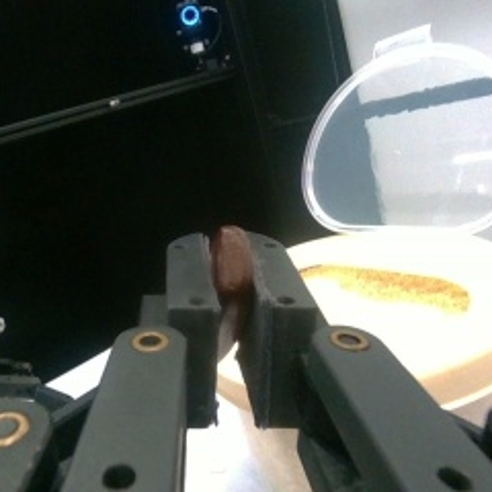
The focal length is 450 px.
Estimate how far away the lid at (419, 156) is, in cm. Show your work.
True span ≈ 12.4 cm
Opposite edges: (419, 44), (419, 228)
Span in the image = 228 − 44 = 184 px
Distance from the camera = focal length × true span / span in the image = 450 × 12.4 / 184 = 30.3 cm
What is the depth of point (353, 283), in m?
0.330
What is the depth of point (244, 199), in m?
1.644
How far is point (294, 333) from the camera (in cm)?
7.7
